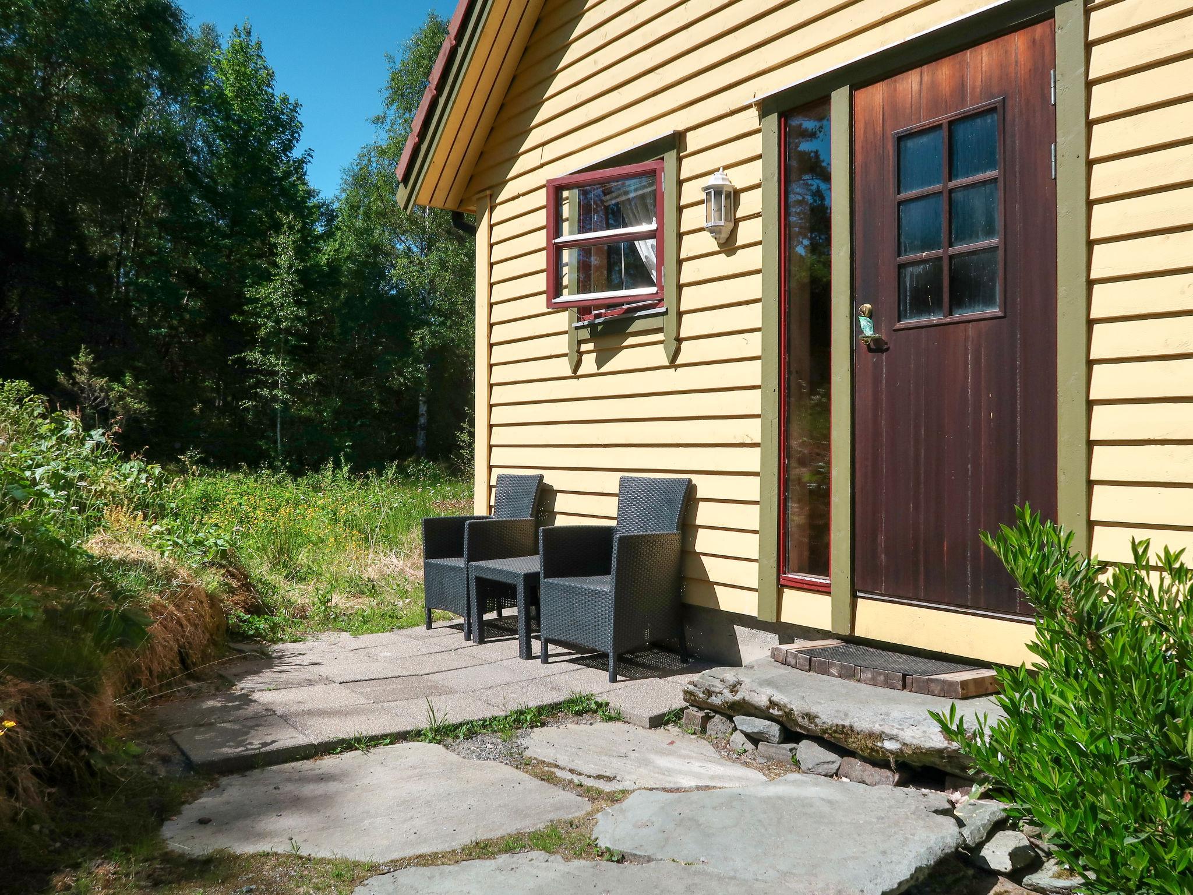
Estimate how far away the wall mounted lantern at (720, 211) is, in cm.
460.9
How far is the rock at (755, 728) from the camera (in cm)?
348.6
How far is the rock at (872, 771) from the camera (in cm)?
306.8
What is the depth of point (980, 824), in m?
2.506
